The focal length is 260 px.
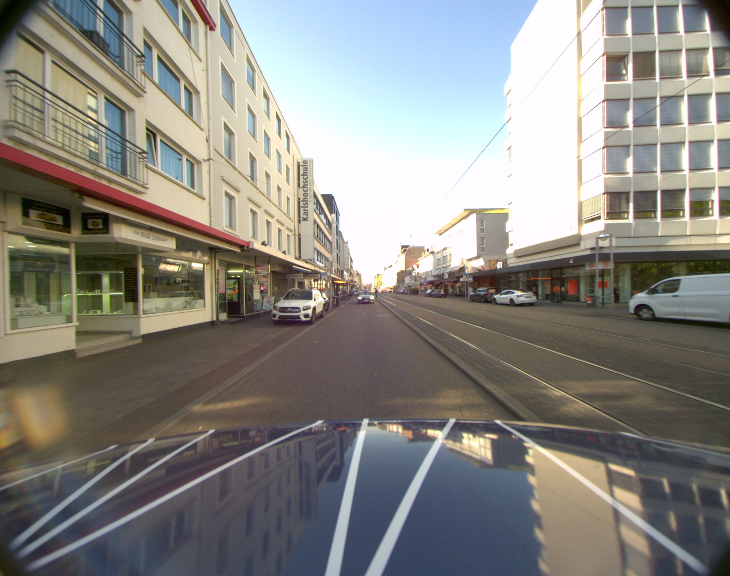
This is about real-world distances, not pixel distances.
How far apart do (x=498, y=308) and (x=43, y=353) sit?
22.9 meters

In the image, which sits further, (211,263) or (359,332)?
(211,263)

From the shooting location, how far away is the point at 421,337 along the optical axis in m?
8.11

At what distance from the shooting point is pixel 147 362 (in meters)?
6.06

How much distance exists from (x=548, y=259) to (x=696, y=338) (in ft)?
56.2

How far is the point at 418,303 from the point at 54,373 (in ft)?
74.2

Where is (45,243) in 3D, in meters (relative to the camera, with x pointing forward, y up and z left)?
(5.19, 0.96, 6.50)

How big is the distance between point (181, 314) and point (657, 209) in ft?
94.6

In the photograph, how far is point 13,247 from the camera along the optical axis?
5.31m

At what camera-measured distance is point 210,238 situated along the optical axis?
327 inches

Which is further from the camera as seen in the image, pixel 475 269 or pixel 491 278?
pixel 475 269

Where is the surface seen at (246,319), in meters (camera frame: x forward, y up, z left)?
(14.07, -1.55, 6.59)

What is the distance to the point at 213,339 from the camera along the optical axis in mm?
8731

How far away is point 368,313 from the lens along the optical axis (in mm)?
17521

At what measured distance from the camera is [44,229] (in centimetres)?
515

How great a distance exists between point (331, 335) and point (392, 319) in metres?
4.73

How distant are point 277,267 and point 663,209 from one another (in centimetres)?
2861

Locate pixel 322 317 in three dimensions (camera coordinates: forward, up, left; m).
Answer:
(14.51, -1.48, 2.50)

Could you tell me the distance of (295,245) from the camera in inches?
941

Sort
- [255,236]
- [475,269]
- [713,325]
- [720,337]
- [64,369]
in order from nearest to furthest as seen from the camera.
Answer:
[64,369]
[720,337]
[713,325]
[255,236]
[475,269]

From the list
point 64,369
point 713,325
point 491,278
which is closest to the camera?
point 64,369

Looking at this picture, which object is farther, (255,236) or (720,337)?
(255,236)

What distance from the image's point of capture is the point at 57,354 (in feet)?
18.0
